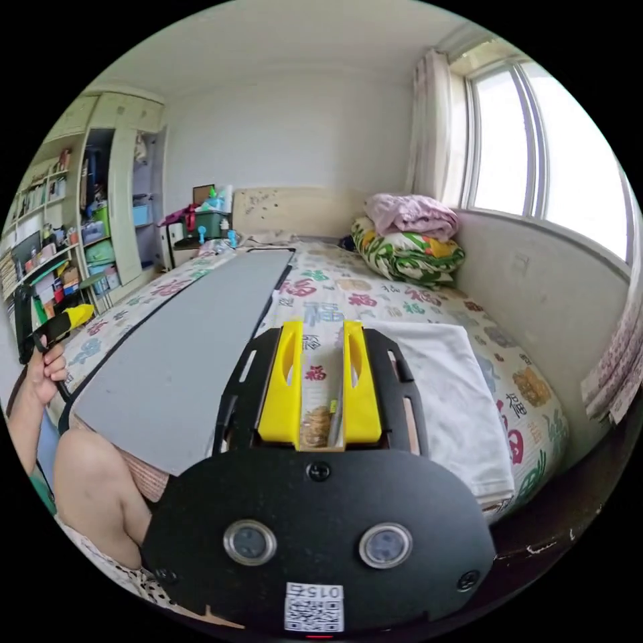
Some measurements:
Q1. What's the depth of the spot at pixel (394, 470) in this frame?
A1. around 4.3 centimetres

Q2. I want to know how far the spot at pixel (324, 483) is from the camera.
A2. around 4.2 centimetres

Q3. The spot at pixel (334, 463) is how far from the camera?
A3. around 4.6 centimetres

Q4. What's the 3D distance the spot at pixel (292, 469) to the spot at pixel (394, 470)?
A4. around 2.9 centimetres

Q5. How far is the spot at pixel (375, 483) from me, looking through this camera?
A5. around 4.1 centimetres

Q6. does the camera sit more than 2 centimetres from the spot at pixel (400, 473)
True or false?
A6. true

